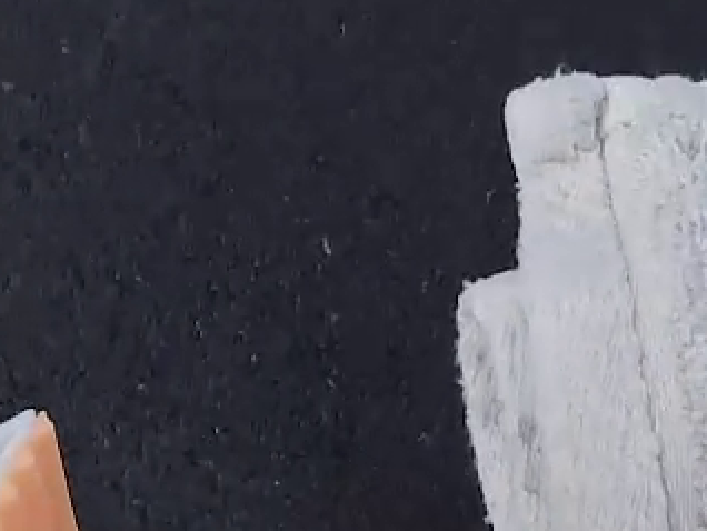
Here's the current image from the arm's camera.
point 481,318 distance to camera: 165 mm.
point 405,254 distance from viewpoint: 169 mm.
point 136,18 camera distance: 172 mm.
